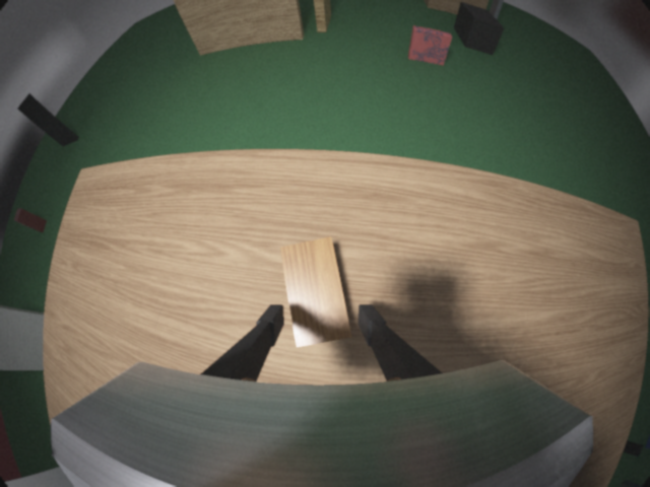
Operator: Camera-to-block at [315, 292] range?
Robot: I'd say 194 millimetres.
Operator: Looking at this photo, what's the depth of the point at [482, 239]?
Robot: Roughly 217 millimetres from the viewpoint.
Operator: What's the z-distance of the point at [420, 302] from the camera?
Robot: 206 millimetres, roughly.
Operator: In this picture, how far from the camera is the point at [230, 139]?
Robot: It's 1093 millimetres away.
